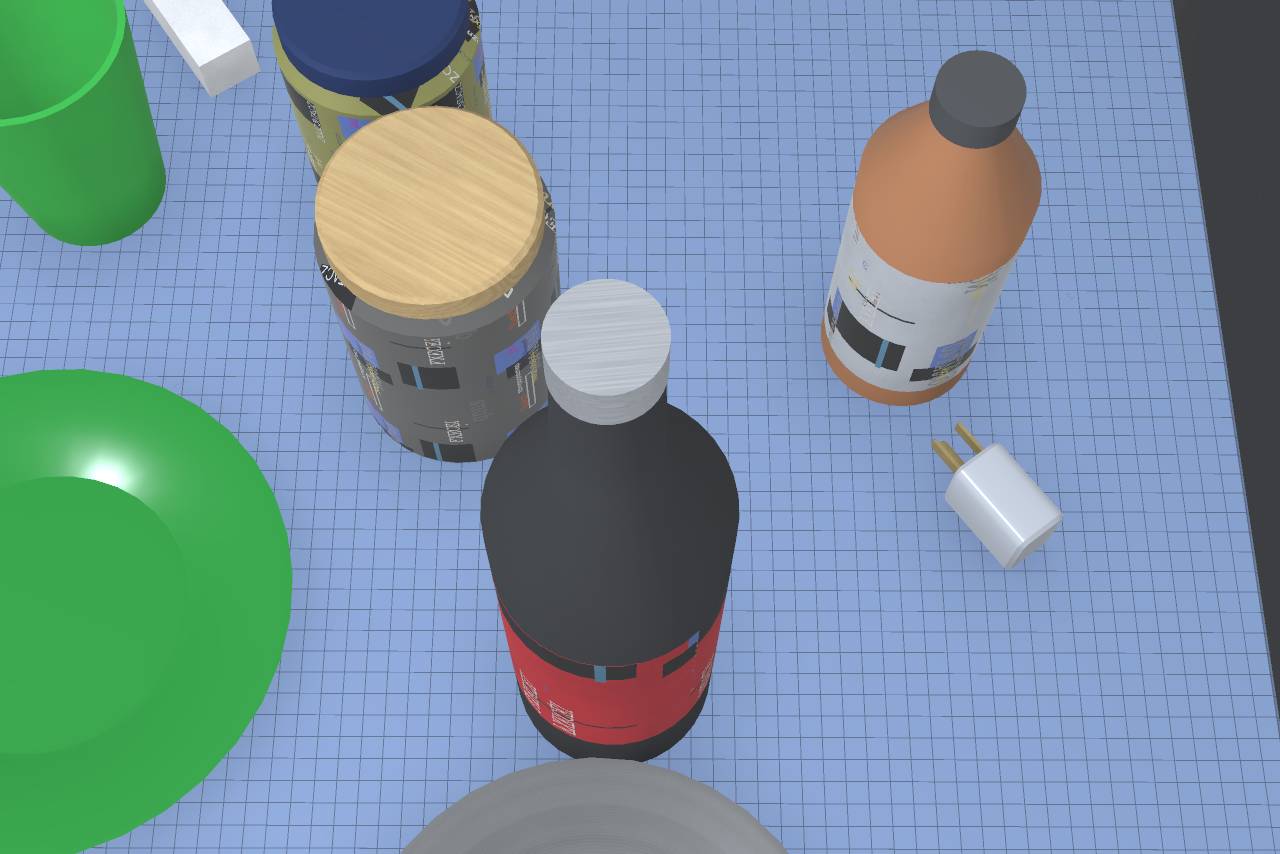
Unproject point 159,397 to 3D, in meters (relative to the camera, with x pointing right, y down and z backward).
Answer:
(-0.198, -0.012, -0.693)

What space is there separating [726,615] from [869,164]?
0.191 m

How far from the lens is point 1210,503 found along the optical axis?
2.280ft

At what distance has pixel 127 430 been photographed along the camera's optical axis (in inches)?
27.21

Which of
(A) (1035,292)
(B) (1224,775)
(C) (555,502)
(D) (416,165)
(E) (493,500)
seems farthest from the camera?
(A) (1035,292)

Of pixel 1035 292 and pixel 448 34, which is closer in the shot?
pixel 448 34

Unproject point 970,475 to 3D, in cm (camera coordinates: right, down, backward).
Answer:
(13.0, 1.9, -66.3)

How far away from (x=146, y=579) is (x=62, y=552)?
0.121ft

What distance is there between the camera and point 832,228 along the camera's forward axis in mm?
744

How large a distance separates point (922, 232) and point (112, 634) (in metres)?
0.350

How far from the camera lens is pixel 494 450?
68.7cm

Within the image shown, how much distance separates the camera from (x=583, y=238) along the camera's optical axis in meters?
0.741

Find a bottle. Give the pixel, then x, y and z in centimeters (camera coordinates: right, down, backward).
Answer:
(932,234), at (10.2, -6.7, -58.7)

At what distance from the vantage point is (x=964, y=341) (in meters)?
0.664

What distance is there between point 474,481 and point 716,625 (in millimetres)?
180

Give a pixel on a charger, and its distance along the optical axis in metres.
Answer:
[998,500], 0.659 metres

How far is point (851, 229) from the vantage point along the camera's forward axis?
628 millimetres

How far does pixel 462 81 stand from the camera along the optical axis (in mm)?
634

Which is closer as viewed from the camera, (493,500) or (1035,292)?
(493,500)
